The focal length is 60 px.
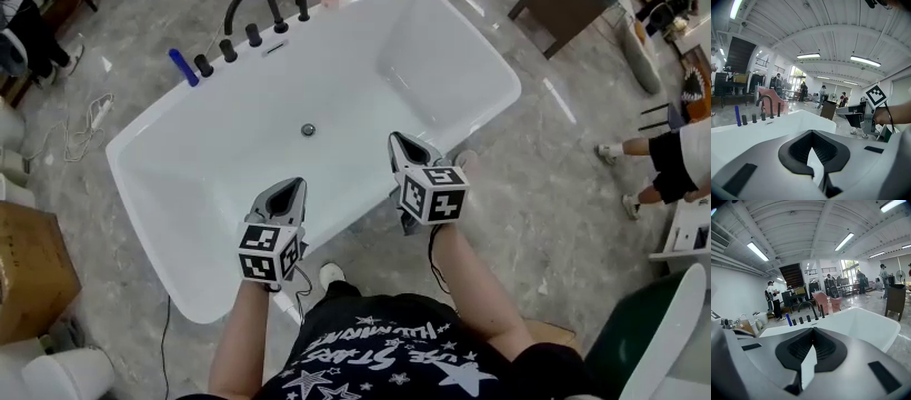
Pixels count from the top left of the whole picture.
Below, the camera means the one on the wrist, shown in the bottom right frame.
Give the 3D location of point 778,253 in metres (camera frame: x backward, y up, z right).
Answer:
(-1.980, 2.016, -1.464)

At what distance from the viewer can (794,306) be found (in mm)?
3145

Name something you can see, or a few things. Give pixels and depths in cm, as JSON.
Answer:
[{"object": "bottle", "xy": [829, 307], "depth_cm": 73.6}, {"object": "pink chair", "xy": [822, 298], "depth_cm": 138.8}]

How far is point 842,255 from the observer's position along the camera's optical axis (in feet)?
10.12

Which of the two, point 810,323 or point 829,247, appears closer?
point 810,323

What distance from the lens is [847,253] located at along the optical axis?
271.2 centimetres

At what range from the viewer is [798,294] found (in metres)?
2.97

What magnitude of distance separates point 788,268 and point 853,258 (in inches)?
187.53

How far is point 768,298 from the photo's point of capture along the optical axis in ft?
7.27

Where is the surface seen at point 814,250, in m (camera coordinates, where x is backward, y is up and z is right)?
(-2.115, 2.186, 0.110)

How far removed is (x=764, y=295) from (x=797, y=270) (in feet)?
8.70

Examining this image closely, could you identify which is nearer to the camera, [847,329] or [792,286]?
[847,329]

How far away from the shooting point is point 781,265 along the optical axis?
276.0 centimetres

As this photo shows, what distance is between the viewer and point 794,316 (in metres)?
2.37

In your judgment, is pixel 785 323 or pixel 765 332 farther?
pixel 785 323

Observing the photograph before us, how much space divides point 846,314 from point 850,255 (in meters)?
4.74

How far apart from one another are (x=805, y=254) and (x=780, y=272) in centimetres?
212.8

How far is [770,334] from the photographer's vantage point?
67.2cm
